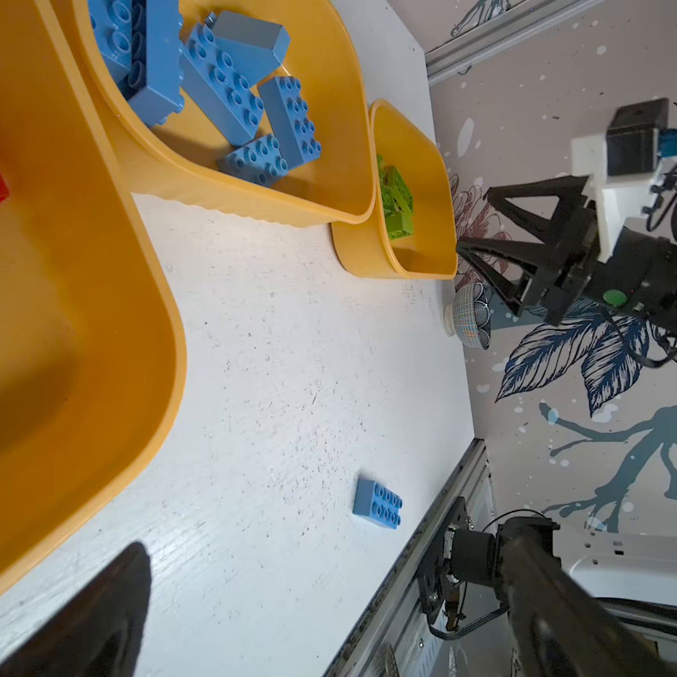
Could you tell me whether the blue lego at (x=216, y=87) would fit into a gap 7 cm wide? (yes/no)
yes
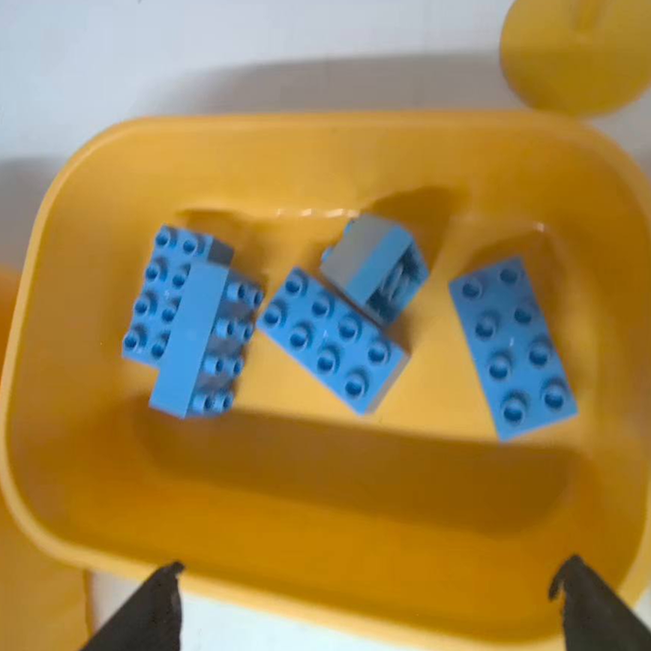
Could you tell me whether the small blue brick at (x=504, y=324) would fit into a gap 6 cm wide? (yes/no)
yes
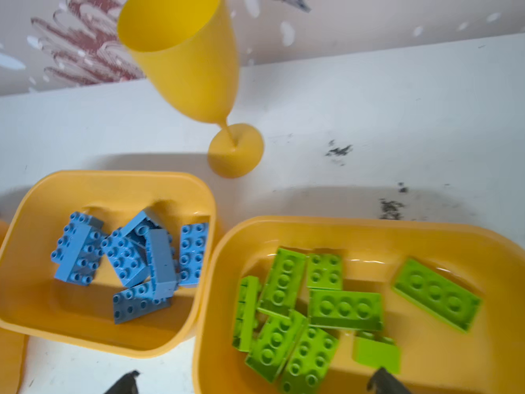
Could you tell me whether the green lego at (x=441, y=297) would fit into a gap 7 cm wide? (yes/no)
yes
